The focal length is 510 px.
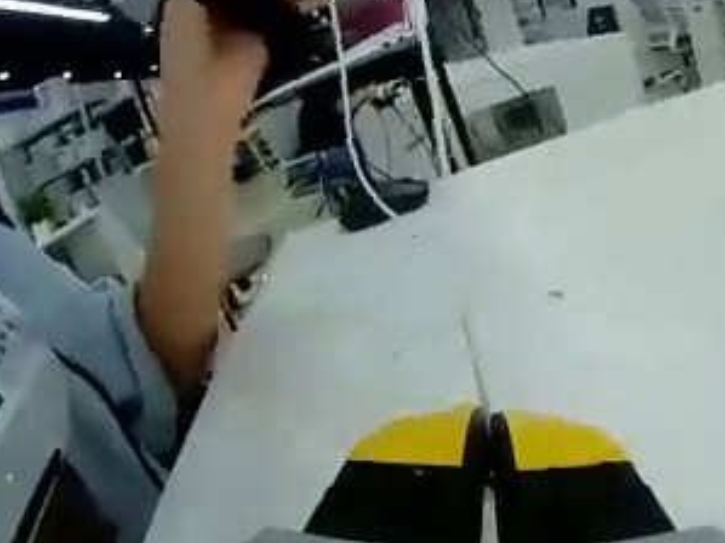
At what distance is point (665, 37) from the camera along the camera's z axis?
3338mm

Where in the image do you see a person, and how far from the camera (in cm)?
(115, 318), 32.6 cm

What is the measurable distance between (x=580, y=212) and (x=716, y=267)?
0.14 m

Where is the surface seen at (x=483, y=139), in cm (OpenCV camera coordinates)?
(56.8, -62.7, 232.6)

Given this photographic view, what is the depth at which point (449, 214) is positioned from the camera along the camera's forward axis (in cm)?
45.9

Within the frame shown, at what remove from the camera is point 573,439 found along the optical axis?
0.311 ft

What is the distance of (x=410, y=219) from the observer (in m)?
0.49

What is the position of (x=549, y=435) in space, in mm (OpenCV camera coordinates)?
(37, 36, 100)

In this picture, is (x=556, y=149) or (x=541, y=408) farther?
(x=556, y=149)

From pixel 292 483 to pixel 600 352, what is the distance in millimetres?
146

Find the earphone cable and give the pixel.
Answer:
(350, 129)

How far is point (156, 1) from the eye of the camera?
22.1 cm

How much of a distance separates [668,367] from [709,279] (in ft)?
0.22

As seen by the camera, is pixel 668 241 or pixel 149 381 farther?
pixel 149 381

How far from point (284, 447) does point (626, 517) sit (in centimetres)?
19.5

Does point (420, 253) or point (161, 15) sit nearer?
point (161, 15)

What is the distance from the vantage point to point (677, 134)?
410 millimetres

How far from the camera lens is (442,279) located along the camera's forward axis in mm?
341

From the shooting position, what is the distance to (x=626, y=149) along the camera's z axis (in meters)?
0.43
